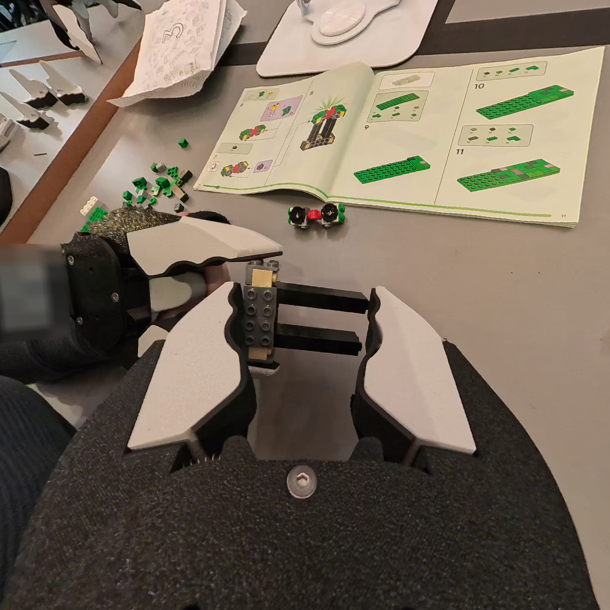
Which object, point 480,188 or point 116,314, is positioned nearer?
point 116,314

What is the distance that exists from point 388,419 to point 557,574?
0.112ft

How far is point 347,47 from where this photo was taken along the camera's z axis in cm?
32.6

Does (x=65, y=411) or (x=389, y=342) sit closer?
(x=389, y=342)

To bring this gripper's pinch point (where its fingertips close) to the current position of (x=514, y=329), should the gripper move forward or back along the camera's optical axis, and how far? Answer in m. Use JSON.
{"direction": "forward", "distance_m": 0.037}

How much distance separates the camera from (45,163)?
433 mm

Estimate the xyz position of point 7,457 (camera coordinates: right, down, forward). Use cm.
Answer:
(-19.2, 9.9, 16.5)

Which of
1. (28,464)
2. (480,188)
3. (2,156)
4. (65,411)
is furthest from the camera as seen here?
(2,156)

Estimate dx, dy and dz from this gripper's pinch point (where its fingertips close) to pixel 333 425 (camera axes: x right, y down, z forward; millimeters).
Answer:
(22, 103, 55)

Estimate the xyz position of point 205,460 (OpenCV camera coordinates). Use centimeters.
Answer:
(-2.6, 4.0, 6.6)

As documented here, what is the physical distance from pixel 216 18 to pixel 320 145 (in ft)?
0.987

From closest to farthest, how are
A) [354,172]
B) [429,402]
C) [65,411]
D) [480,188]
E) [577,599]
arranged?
1. [577,599]
2. [429,402]
3. [480,188]
4. [354,172]
5. [65,411]

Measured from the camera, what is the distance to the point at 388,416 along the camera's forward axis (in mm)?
65

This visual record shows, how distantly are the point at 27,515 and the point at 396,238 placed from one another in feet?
1.050

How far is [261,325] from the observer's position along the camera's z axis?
0.128 metres

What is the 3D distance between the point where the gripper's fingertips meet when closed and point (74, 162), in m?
0.564

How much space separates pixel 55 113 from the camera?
488 mm

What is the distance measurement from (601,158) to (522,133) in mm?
58

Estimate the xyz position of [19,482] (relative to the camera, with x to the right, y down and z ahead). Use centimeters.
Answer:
(-17.9, 11.1, 16.1)

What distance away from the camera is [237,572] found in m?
0.039

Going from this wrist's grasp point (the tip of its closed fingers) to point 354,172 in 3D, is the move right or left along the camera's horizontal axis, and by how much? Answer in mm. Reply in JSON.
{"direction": "right", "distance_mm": 51}

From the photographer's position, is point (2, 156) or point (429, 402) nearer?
point (429, 402)

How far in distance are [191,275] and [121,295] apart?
50mm

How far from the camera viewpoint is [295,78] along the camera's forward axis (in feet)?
1.135

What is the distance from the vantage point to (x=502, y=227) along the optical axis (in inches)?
8.05

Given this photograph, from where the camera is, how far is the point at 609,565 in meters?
0.135

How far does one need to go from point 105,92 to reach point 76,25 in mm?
139
